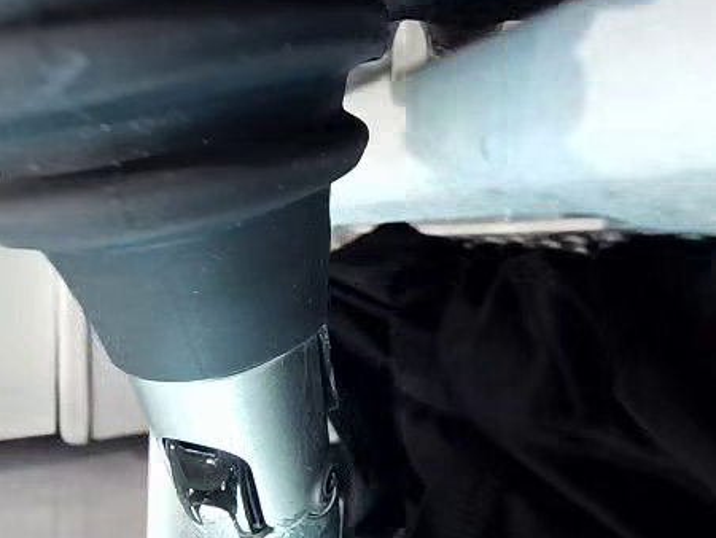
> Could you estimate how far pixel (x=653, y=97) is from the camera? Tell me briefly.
64 mm.
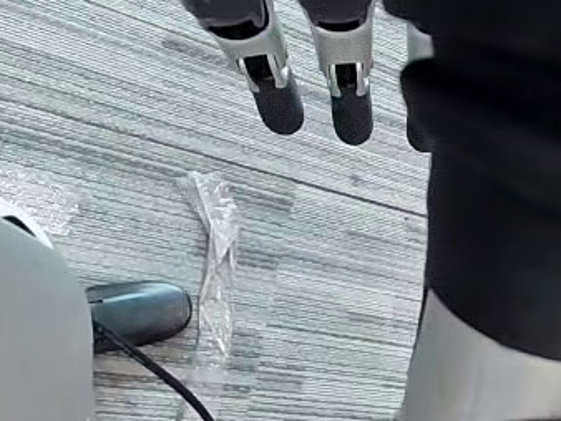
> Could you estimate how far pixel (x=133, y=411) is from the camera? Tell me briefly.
580 mm.
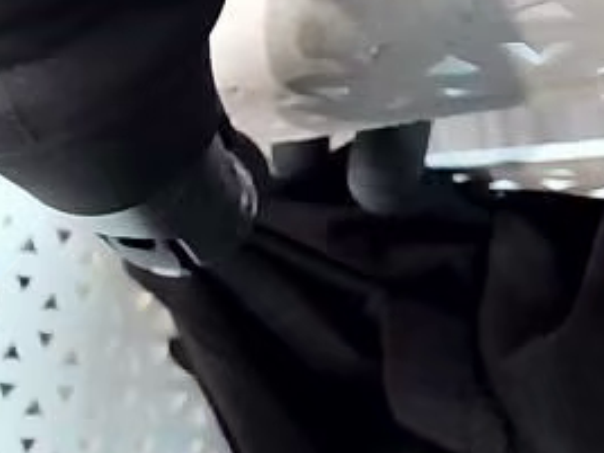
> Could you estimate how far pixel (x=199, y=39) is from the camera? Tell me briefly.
62 mm.
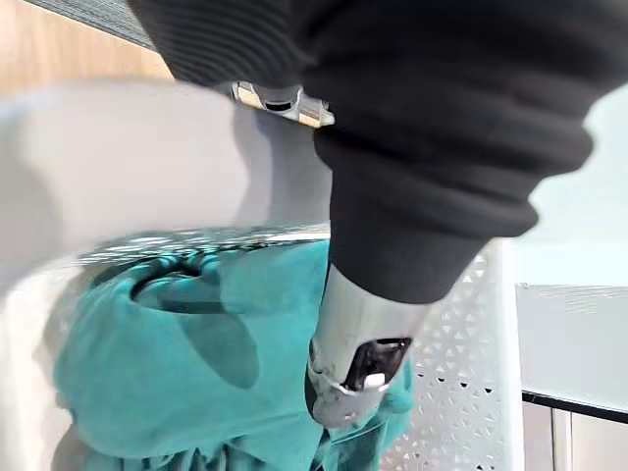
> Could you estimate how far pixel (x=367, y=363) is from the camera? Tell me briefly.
80 mm.
